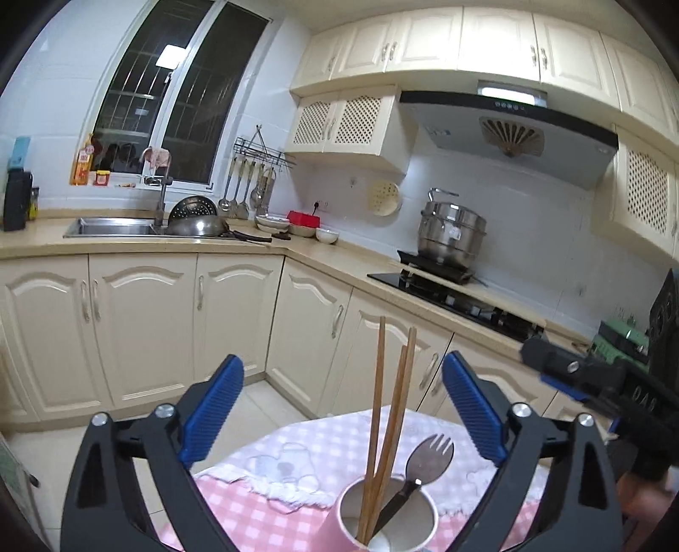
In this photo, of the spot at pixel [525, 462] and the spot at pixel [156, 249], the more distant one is the spot at pixel [156, 249].
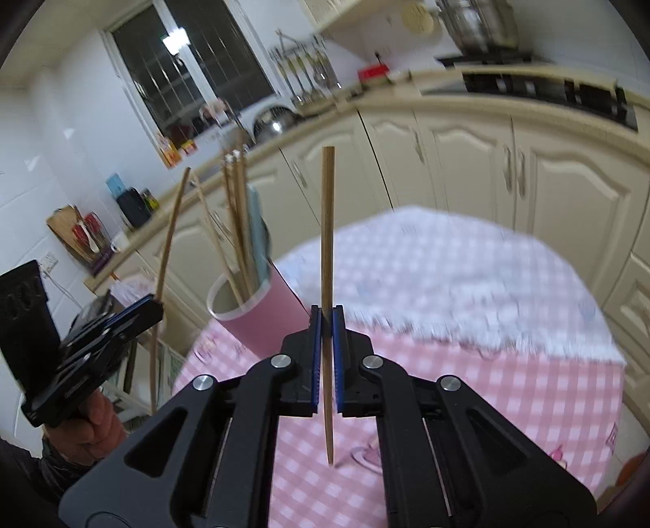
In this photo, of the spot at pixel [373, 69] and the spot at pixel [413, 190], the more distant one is the spot at pixel [373, 69].
